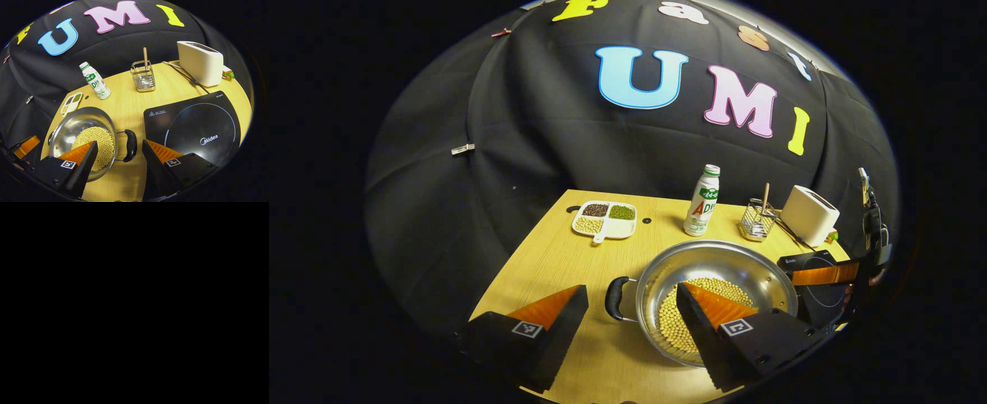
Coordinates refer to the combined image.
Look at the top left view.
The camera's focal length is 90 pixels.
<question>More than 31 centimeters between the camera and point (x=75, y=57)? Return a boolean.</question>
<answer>True</answer>
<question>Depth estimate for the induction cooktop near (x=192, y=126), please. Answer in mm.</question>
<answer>That's 165 millimeters.</answer>
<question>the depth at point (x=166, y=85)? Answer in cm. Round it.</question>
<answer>Point (x=166, y=85) sits about 35 centimeters away.</answer>
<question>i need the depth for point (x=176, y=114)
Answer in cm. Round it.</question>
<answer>The camera is 20 centimeters from point (x=176, y=114).</answer>
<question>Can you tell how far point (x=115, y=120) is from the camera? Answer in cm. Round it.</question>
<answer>Roughly 30 centimeters from the viewpoint.</answer>
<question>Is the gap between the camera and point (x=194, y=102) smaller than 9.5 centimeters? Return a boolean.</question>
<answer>False</answer>
